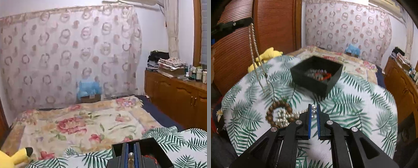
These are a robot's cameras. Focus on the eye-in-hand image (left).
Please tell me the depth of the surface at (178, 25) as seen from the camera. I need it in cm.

Its depth is about 195.6 cm.

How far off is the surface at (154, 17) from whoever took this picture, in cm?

About 220.5 cm.

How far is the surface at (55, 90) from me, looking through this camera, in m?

I'd say 2.086 m.

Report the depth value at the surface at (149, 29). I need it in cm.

Roughly 222.7 cm.

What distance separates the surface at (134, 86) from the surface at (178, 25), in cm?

Approximately 134.2 cm.

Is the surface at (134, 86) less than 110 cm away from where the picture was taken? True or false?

False

